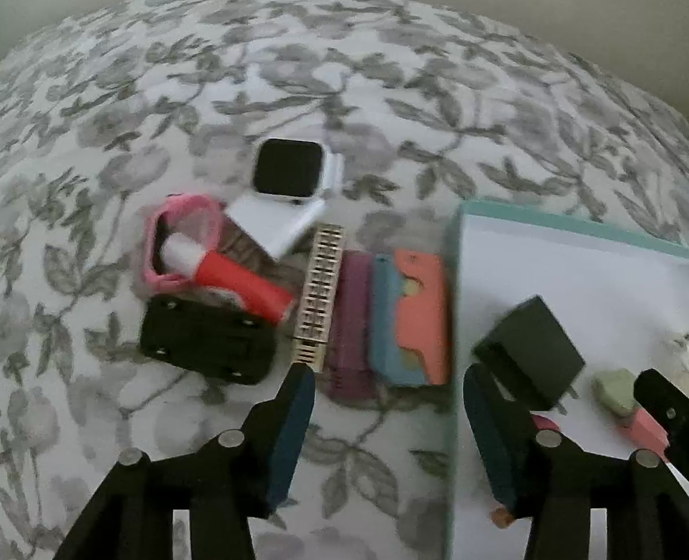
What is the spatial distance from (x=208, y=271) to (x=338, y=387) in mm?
85

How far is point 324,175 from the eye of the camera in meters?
0.18

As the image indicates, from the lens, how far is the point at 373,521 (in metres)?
0.15

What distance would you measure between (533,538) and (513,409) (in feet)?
0.14

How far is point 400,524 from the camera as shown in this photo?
151 millimetres

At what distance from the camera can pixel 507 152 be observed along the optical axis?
0.23 metres

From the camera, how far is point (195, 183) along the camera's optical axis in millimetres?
217

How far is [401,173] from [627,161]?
0.780ft

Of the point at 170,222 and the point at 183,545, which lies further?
the point at 170,222

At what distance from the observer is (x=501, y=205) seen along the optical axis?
18.3 cm

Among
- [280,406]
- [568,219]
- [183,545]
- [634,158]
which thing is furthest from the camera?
[634,158]

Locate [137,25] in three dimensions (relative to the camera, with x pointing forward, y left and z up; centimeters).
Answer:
(30.3, 27.6, 31.7)

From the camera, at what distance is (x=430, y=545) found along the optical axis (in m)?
0.15

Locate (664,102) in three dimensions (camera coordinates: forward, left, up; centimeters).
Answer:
(31.0, -46.5, 27.2)

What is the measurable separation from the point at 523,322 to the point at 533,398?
4.0cm

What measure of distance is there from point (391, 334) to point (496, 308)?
2.78 inches

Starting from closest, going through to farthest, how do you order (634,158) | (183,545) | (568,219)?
(183,545) → (568,219) → (634,158)

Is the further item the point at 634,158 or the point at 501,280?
the point at 634,158

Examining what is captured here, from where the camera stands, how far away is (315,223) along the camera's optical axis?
0.21m

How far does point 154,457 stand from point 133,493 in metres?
0.12

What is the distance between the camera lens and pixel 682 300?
197mm

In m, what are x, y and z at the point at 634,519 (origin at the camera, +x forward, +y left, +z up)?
(0.040, -0.056, -0.049)

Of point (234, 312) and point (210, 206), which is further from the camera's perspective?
point (210, 206)
